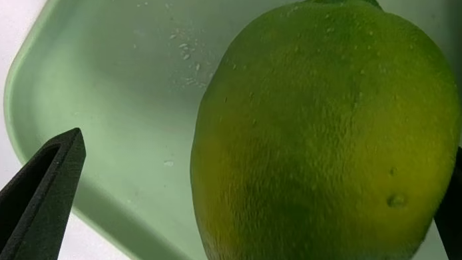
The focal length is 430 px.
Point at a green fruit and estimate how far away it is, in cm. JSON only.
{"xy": [329, 125], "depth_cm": 7.1}
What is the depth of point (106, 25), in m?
0.143
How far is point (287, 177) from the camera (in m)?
0.072
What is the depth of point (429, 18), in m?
0.125
